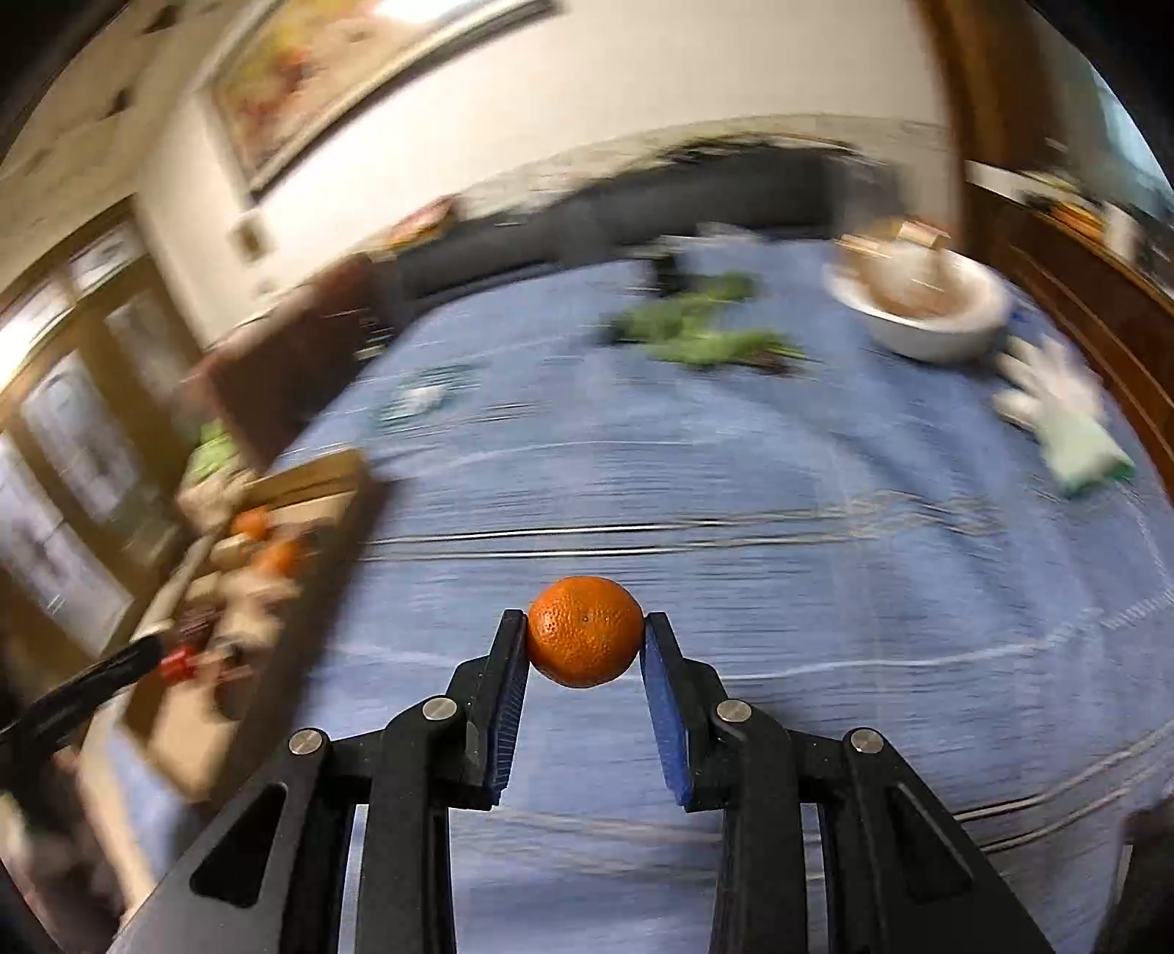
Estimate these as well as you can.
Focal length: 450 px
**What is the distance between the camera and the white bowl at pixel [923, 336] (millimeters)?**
Around 236 millimeters

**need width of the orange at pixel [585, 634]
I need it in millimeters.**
Around 30 millimeters

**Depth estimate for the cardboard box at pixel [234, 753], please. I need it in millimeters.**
Around 169 millimeters

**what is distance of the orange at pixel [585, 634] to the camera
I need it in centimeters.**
Around 10.8 centimeters

